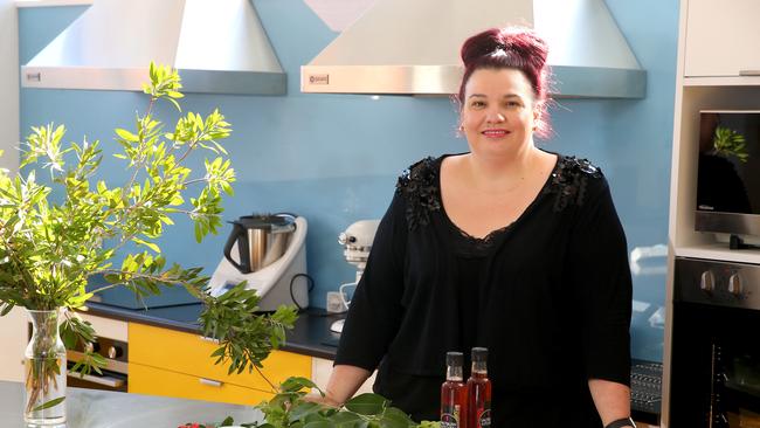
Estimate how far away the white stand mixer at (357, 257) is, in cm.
375.0
